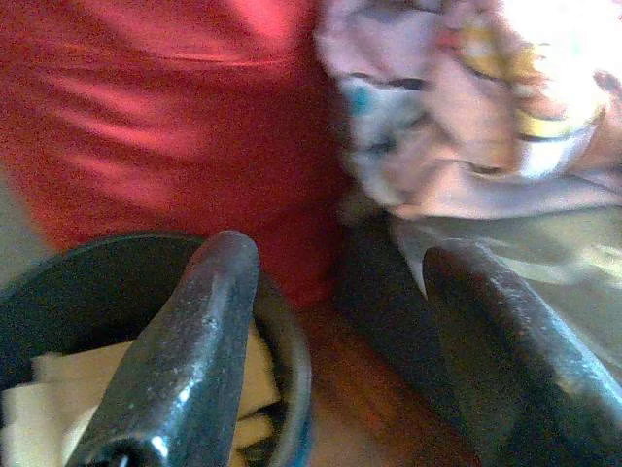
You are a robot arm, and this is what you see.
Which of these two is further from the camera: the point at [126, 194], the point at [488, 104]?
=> The point at [126, 194]
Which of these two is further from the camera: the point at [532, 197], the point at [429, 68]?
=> The point at [429, 68]
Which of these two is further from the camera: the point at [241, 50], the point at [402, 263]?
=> The point at [402, 263]
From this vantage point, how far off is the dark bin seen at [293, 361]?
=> 331 millimeters
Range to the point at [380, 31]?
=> 352 millimeters
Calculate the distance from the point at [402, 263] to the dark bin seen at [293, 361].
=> 179 millimeters
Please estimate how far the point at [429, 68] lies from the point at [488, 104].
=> 73 millimeters
